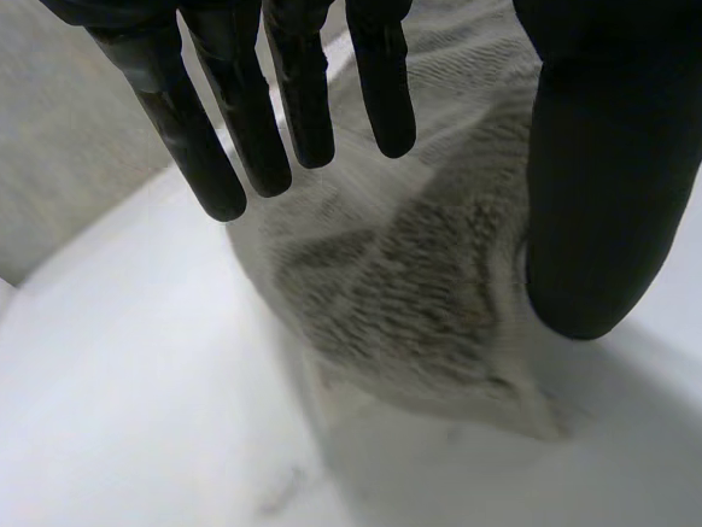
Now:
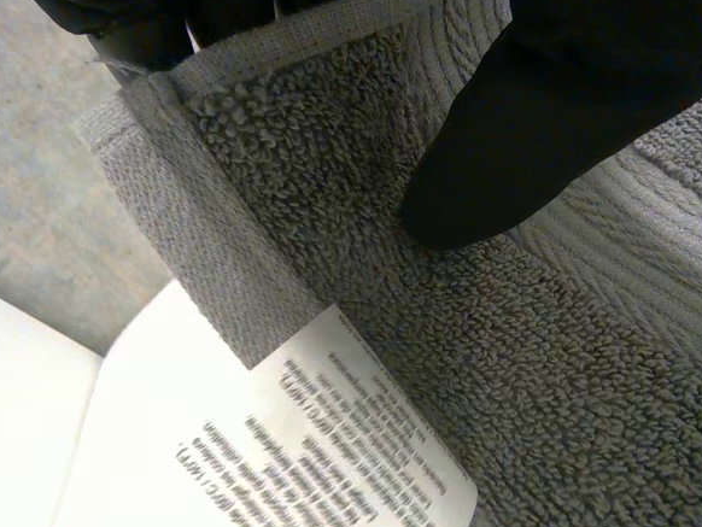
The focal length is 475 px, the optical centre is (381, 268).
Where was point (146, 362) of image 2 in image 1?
[57, 287]
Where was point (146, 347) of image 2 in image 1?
[59, 277]
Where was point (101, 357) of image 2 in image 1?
[14, 288]
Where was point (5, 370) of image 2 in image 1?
out of view
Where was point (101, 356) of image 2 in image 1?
[14, 287]
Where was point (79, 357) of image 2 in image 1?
out of view
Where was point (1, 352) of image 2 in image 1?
out of view
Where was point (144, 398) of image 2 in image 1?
[50, 312]
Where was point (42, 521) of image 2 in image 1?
out of view
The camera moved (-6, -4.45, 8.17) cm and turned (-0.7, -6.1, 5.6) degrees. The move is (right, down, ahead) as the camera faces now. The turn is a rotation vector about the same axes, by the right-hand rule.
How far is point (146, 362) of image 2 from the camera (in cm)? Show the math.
In image 1: (57, 287)
Lens distortion: small
With the camera's turn undone = (57, 287) rotated by (0.7, 6.1, -5.6) degrees = (129, 307)
Disparity in y = 307 − 362 = -55 px
Pixels from centre = 307 − 268 = 39 px
Depth = (focal length × move down − pixels from centre × move ahead) / disparity = (475 × (-4.45) − 39 × 8.17) / (-55) = (-2113.75 − 318.63) / (-55) = -2432.38 / (-55) = 44.2 cm
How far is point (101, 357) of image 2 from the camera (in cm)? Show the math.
In image 1: (14, 288)
Lens distortion: small
With the camera's turn undone = (14, 288) rotated by (0.7, 6.1, -5.6) degrees = (92, 312)
Disparity in y = 312 − 357 = -45 px
Pixels from centre = 312 − 268 = 44 px
Depth = (focal length × move down − pixels from centre × move ahead) / disparity = (475 × (-4.45) − 44 × 8.17) / (-45) = (-2113.75 − 359.48) / (-45) = -2473.23 / (-45) = 55.0 cm
